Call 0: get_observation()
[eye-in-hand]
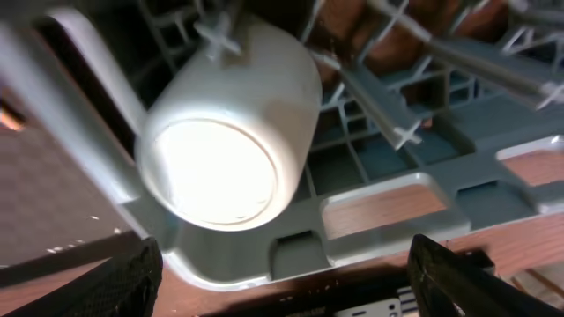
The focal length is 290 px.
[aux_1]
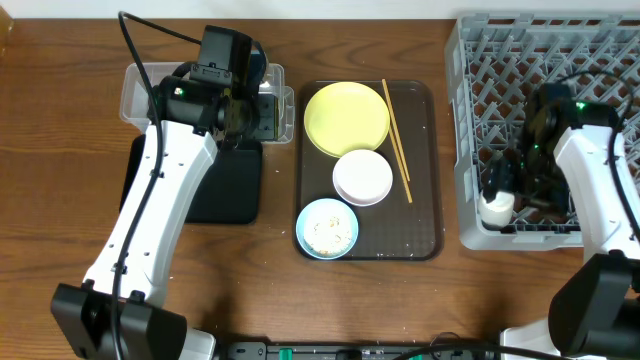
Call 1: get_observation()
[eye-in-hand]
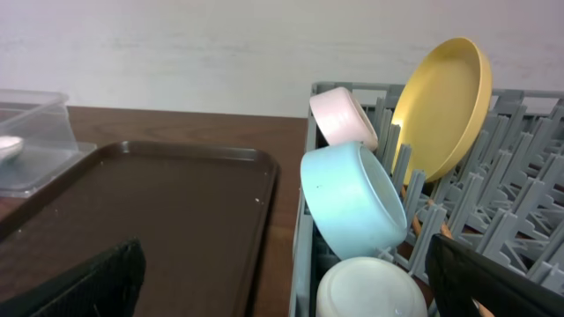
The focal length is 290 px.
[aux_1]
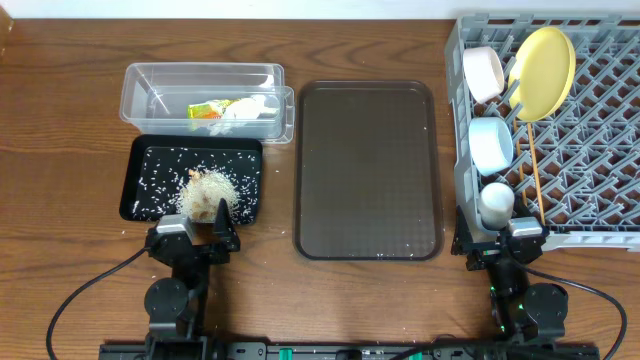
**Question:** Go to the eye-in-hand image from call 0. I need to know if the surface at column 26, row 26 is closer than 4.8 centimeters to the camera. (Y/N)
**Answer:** N

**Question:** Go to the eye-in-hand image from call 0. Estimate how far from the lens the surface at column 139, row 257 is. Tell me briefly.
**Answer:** Looks like 8.2 centimeters.

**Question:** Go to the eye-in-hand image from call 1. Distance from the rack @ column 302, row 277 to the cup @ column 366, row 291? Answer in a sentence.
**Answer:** I'd say 3.6 centimeters.

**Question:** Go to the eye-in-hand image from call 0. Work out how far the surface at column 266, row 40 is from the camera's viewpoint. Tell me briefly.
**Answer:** Around 12.0 centimeters.

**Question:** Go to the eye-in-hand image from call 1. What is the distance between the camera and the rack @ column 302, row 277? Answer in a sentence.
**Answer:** It's about 16.7 centimeters away.

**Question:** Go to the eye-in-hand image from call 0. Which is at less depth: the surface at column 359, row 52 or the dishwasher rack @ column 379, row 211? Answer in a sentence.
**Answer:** The surface at column 359, row 52 sits closer.

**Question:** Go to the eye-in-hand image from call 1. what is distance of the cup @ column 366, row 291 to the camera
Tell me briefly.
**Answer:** About 15.4 centimeters from the camera.

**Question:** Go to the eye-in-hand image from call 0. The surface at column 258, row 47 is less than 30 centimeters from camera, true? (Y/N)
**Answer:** Y

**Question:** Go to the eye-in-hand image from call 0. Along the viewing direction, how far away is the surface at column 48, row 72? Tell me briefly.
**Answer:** Estimated at 8.2 centimeters.

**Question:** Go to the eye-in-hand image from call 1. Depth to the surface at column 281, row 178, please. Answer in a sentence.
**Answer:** That's 42.3 centimeters.

